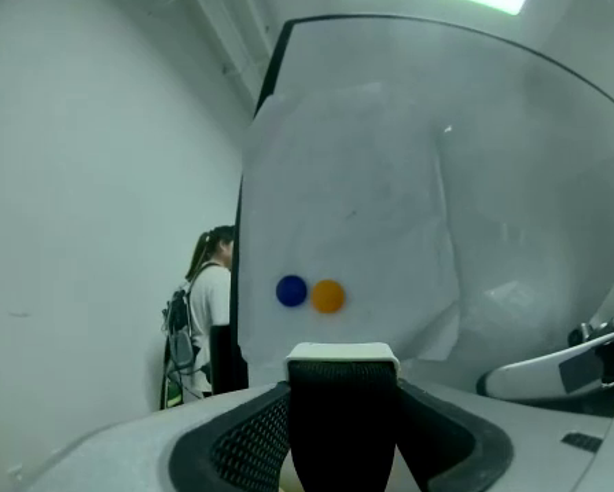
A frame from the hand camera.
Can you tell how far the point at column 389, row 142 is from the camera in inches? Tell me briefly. Its depth is about 7.9 inches.
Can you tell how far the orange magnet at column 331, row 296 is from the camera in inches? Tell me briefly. Its depth is about 7.1 inches.
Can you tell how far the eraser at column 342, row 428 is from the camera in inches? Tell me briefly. Its depth is about 3.1 inches.
